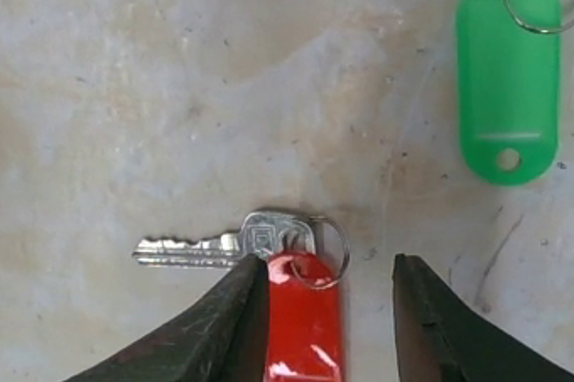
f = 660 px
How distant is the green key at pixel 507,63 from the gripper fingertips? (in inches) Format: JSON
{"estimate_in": 2.3}
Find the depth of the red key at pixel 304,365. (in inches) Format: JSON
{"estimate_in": 7.0}
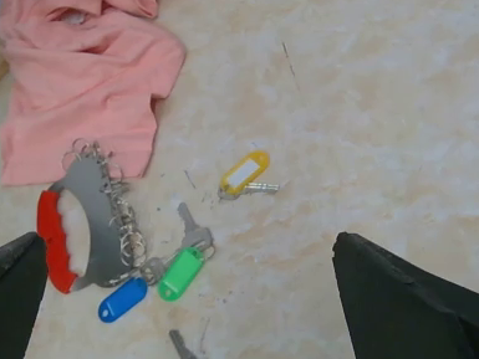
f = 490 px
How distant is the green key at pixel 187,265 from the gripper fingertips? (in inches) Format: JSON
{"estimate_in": 9.9}
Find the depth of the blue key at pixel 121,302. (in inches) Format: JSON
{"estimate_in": 15.9}
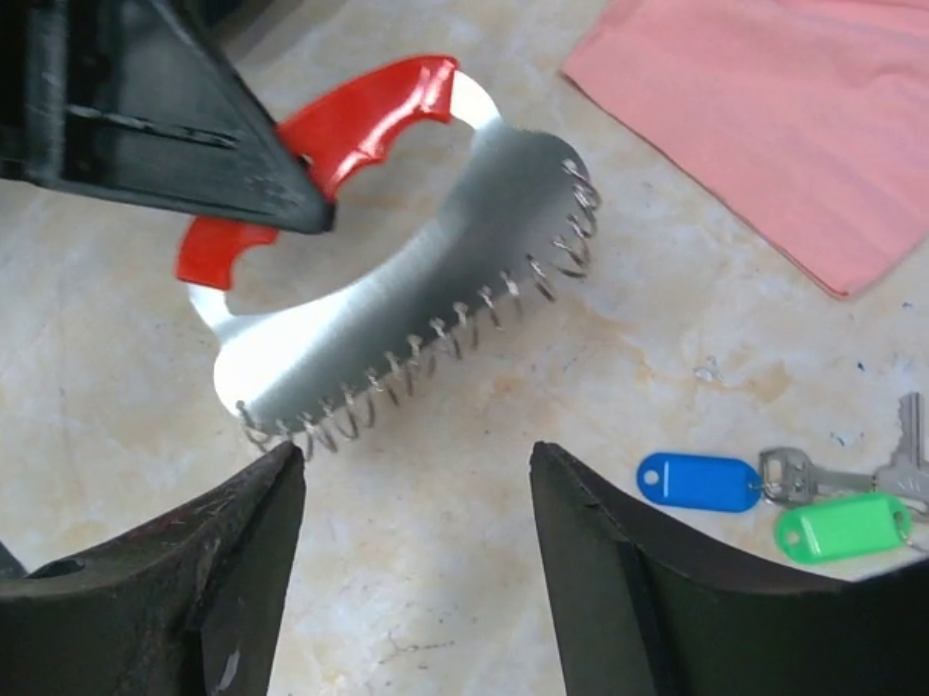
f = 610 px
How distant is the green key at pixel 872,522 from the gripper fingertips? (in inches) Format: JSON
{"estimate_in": 7.7}
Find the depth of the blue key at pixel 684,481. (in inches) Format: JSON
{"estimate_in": 9.7}
